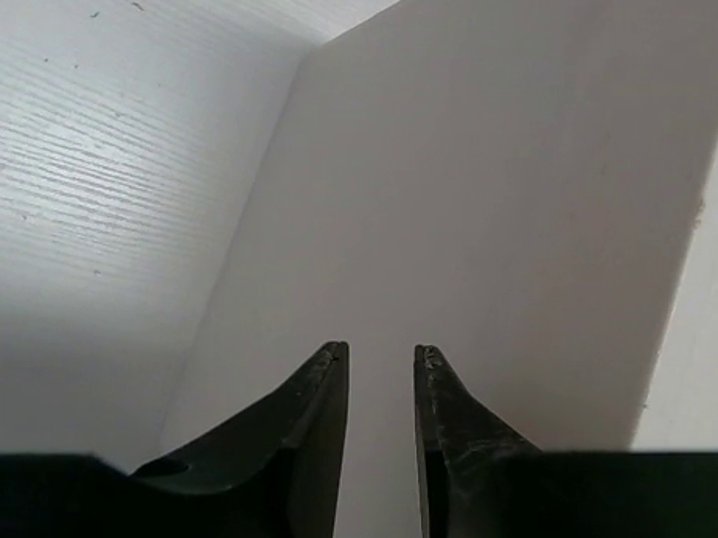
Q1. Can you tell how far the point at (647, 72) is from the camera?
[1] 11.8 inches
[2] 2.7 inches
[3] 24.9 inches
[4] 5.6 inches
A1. 4

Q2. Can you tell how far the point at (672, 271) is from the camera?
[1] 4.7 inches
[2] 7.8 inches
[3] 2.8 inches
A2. 1

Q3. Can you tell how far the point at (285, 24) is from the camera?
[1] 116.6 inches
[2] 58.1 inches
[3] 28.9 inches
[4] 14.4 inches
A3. 4

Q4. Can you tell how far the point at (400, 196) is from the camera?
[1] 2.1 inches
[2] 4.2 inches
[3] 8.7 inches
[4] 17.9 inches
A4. 3

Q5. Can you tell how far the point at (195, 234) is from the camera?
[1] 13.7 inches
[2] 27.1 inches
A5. 1

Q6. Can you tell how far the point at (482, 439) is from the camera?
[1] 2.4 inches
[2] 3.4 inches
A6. 2

